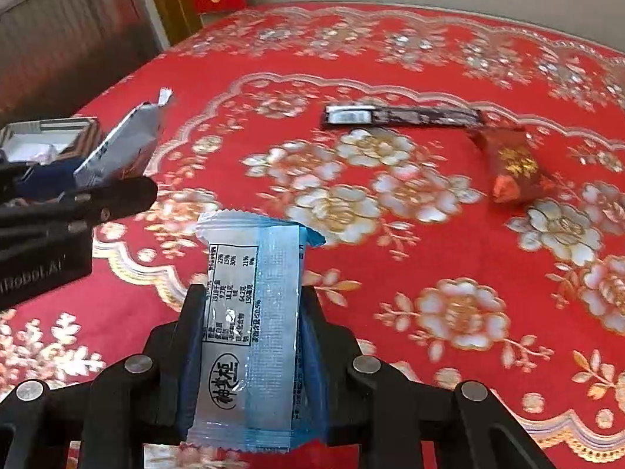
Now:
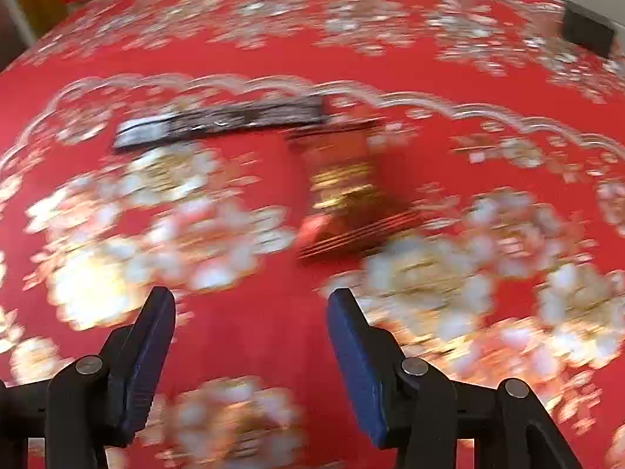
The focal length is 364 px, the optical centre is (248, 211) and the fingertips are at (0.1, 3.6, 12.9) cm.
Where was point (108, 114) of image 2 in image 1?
[304, 100]
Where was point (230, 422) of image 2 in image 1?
[460, 309]
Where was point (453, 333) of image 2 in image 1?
[583, 259]
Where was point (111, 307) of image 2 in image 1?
[352, 231]
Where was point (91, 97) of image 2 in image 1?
[279, 87]
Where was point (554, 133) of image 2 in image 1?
out of view
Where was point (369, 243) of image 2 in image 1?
[529, 201]
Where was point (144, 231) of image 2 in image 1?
[368, 182]
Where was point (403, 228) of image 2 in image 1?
[546, 196]
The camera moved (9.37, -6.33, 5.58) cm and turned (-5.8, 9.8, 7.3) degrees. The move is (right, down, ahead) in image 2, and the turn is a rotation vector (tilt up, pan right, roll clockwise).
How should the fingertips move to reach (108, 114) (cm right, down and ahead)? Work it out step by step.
Match in image 1: (304, 100)
Lens distortion: too large to triangulate
Estimated depth ≈ 27.2 cm
Right of the camera ≈ -11.4 cm
Down from the camera ≈ -7.9 cm
From the fingertips = (right, down, depth) − fingertips = (-11.4, -7.9, 27.2) − (0.1, 3.6, 12.9) = (-11.5, -11.5, 14.3) cm
If I closed now, would that point be between the fingertips? no
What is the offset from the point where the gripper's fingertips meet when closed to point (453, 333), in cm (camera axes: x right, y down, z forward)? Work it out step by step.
Match in image 1: (583, 259)
Lens distortion: too large to triangulate
Estimated depth ≈ 13.0 cm
Right of the camera ≈ 8.7 cm
Down from the camera ≈ 5.2 cm
From the fingertips = (right, down, depth) − fingertips = (8.7, 5.2, 13.0) − (0.1, 3.6, 12.9) = (8.6, 1.6, 0.1) cm
If I closed now, would that point be between the fingertips? no
